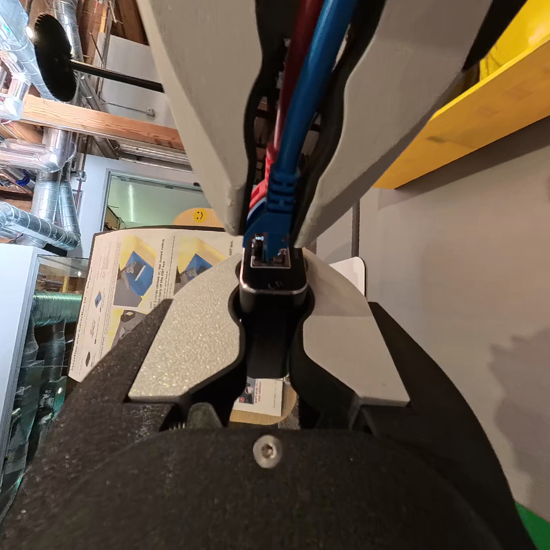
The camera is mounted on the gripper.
Looking through the camera, point 52,369 is about 3.48 meters away.
The depth of point 73,124 is 2.46 meters.
The distance from the camera to point 94,195 is 3.59 meters.
For point 119,146 versus point 213,379, the deeper object is point 119,146.
As the crow flies, point 78,23 to point 52,369 is 4.98 meters.
